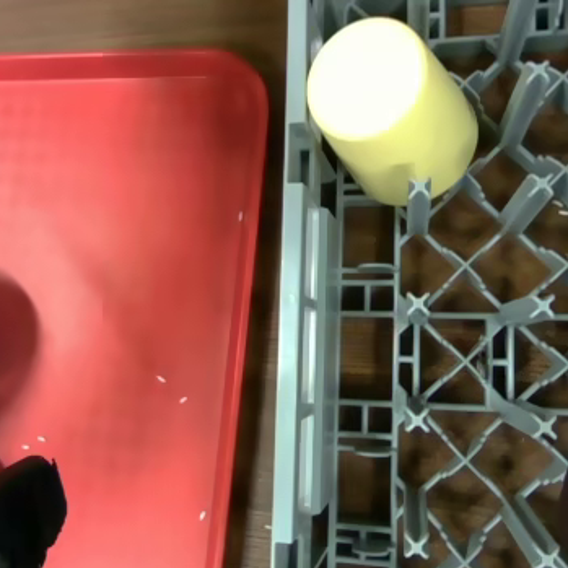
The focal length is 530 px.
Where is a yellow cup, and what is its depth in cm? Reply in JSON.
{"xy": [393, 113], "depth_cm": 23.3}
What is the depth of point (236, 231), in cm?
35.2
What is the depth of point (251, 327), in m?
0.342
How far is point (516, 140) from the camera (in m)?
0.297
